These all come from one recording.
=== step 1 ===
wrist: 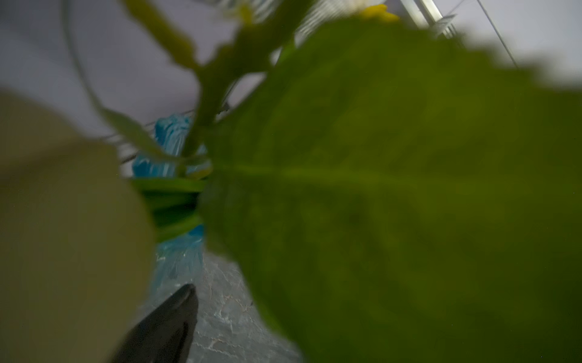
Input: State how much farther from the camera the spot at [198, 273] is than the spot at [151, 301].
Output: around 4.5cm
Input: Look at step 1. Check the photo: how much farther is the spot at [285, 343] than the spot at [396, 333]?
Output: around 22.9cm
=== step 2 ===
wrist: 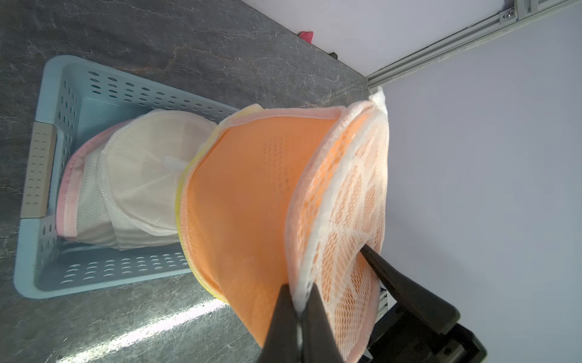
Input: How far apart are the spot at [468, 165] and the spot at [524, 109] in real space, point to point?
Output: around 15.7cm
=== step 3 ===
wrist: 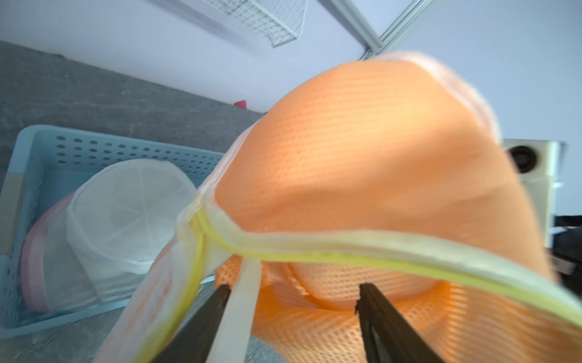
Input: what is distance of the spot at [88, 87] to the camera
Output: around 37.9cm
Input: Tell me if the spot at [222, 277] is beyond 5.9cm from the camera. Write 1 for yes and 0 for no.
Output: 1
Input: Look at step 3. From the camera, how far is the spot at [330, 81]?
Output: around 10.7cm
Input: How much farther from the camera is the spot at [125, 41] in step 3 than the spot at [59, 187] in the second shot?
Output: 19.5cm
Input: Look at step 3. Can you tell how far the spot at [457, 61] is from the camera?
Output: around 57.3cm
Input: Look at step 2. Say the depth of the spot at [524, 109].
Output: around 47.8cm
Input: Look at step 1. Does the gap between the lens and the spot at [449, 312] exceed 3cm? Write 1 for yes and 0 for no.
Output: 1
